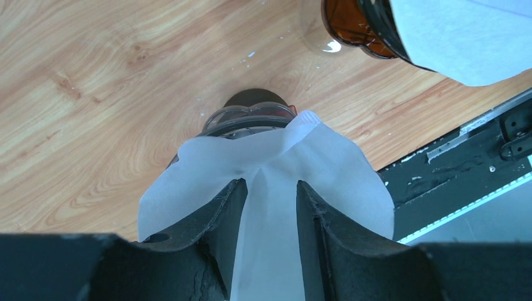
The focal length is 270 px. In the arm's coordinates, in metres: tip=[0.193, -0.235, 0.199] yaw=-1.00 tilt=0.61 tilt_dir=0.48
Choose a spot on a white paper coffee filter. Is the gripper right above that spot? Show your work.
White paper coffee filter: pixel (276, 169)
Going straight down, the gripper lands at: (268, 184)
Gap right in the image ≈ 0.005 m
Gap up in the image ≈ 0.009 m
Image right, in the arm's axes = (cos(yaw), sin(yaw)) = (cos(-1.00), sin(-1.00)) = (0.540, -0.841)
Image up, in the arm's axes = (-sin(yaw), cos(yaw)) = (0.841, 0.540)
Move = gap right * image right + gap up * image up = 0.005 * (0.540, -0.841) + 0.009 * (0.841, 0.540) = (0.010, 0.001) m
Goal = tip + move = (0.193, -0.235) + (0.010, 0.001) = (0.203, -0.234) m
Length of the move = sqrt(0.010^2 + 0.001^2) = 0.010 m
Lined up (within 0.02 m)? 0.010 < 0.02, so yes
